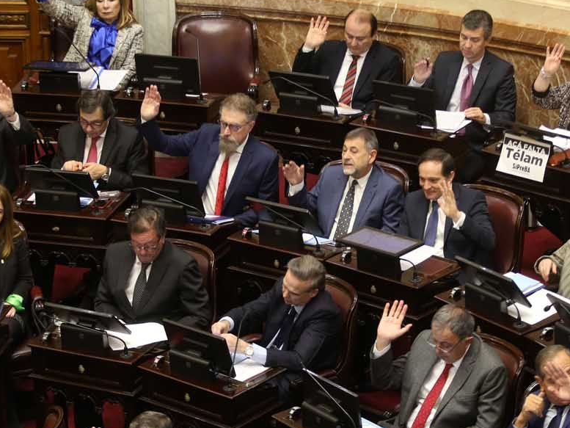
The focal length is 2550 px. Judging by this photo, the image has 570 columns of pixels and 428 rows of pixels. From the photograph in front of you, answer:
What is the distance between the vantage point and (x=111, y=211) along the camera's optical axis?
557 inches

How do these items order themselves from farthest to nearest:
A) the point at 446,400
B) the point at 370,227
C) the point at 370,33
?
the point at 370,33
the point at 370,227
the point at 446,400

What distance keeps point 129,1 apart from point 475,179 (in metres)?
4.20

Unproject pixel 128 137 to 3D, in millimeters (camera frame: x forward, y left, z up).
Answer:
(15291, 934, 456)

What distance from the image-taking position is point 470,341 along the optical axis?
449 inches

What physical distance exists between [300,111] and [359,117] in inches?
15.2

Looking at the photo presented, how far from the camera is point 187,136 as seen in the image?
15469 millimetres

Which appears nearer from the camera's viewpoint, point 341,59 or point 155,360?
point 155,360

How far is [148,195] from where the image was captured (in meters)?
14.1

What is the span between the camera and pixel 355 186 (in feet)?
47.0

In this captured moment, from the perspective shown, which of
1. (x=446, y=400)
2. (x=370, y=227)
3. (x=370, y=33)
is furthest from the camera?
(x=370, y=33)

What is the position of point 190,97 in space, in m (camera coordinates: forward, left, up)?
(16.37, 0.61, 0.75)

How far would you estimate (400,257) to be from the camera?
1261 centimetres

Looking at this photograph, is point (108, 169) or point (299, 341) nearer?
point (299, 341)

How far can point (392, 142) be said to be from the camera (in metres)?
15.5

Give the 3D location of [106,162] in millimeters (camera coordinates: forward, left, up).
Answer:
(15255, 1063, 306)

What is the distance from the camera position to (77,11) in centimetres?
1763

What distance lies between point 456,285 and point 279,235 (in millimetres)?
1057

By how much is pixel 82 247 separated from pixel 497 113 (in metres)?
3.21

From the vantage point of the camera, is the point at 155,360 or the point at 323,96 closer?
the point at 155,360

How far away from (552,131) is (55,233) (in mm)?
2994

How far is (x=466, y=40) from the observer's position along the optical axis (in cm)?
1610

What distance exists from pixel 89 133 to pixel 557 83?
11.9ft
